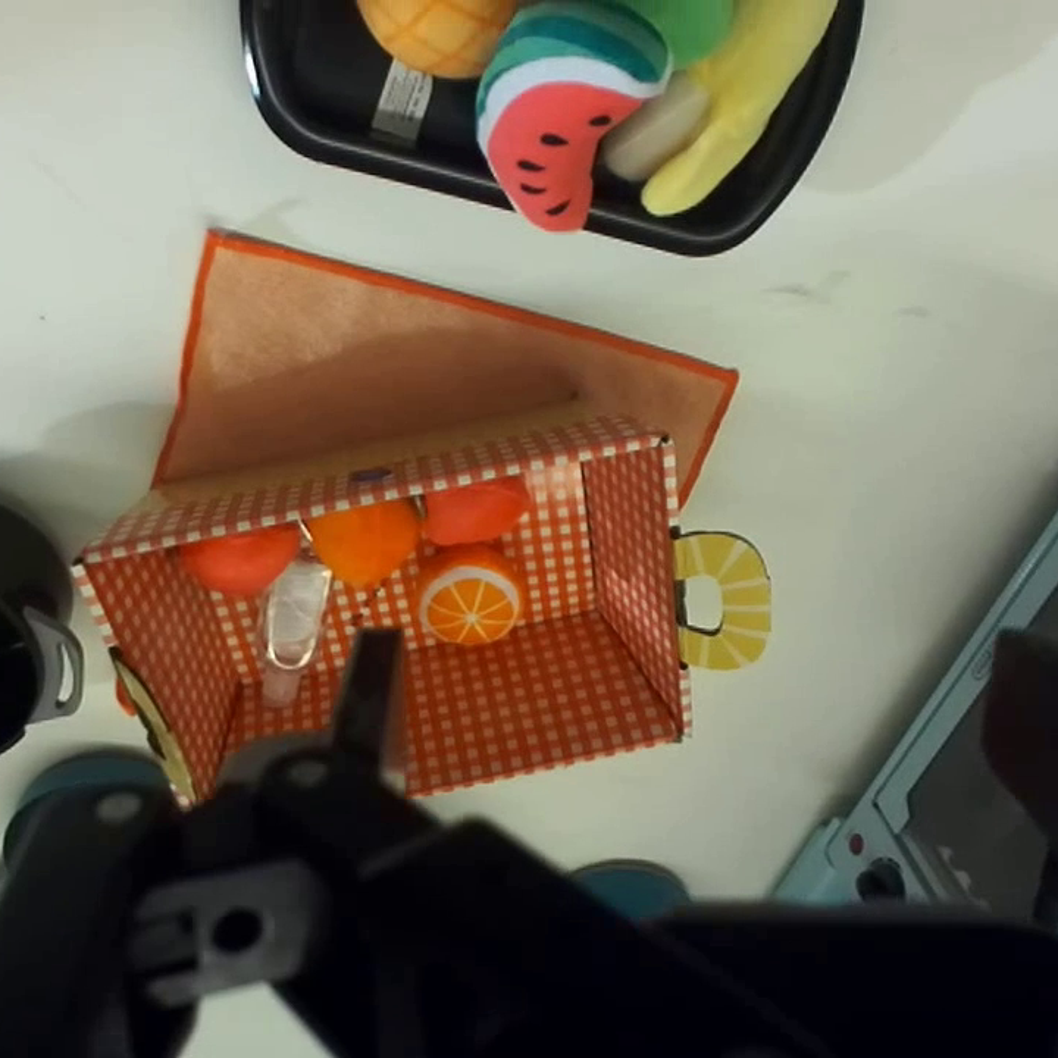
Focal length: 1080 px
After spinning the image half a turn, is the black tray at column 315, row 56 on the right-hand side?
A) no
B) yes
B) yes
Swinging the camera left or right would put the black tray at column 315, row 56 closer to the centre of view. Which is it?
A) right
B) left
B) left
